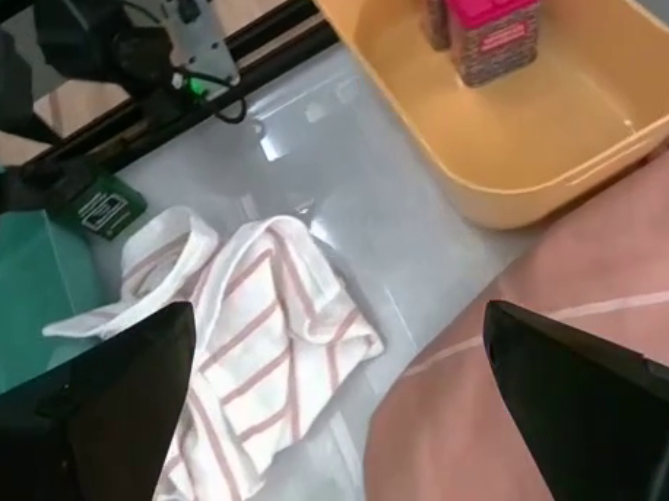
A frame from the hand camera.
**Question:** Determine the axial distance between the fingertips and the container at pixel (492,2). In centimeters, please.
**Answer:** 29.9 centimeters

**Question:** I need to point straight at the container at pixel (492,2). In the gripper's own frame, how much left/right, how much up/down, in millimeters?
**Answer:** right: 135 millimeters and up: 98 millimeters

